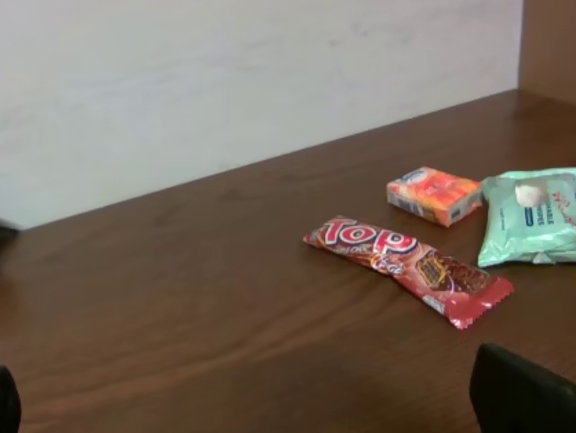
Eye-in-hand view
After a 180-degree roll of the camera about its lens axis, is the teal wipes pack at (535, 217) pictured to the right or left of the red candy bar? left
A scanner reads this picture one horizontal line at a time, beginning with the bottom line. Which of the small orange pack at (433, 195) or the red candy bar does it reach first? the red candy bar
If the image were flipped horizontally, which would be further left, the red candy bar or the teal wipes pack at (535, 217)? the teal wipes pack
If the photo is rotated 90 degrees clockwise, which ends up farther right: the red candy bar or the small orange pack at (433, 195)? the small orange pack
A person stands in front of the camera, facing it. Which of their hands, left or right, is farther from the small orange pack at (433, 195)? right
